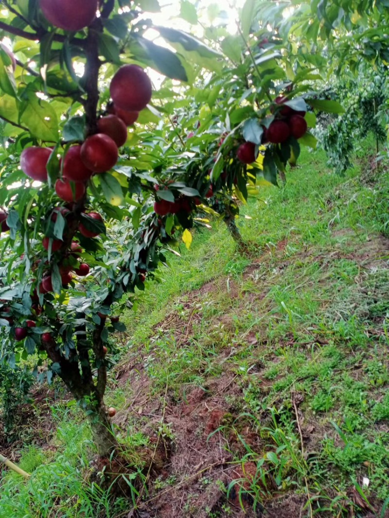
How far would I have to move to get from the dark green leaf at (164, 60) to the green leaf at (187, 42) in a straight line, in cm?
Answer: 3.4 cm
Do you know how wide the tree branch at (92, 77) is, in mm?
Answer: 16 mm
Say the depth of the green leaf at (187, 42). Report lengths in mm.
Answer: 578 mm
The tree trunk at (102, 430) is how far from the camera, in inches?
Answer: 64.4 in
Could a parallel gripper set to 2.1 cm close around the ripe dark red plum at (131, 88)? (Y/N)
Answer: N
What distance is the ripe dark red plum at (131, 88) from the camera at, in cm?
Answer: 58.5 cm
